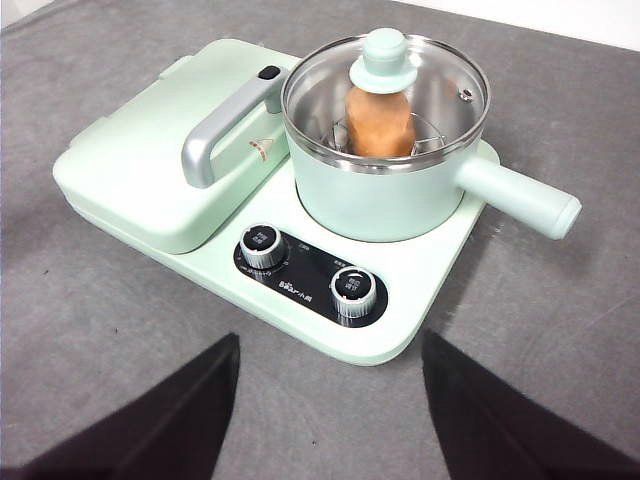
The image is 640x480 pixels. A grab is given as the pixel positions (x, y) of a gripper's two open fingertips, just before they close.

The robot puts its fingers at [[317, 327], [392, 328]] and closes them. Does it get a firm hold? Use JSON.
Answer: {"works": false, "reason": "misses"}

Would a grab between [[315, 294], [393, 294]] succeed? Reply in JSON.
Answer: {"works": true}

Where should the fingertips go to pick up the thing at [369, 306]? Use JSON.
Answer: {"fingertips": [[318, 296], [390, 296]]}

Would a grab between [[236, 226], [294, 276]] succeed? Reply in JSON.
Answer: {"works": true}

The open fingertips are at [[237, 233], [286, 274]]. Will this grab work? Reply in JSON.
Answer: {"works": true}

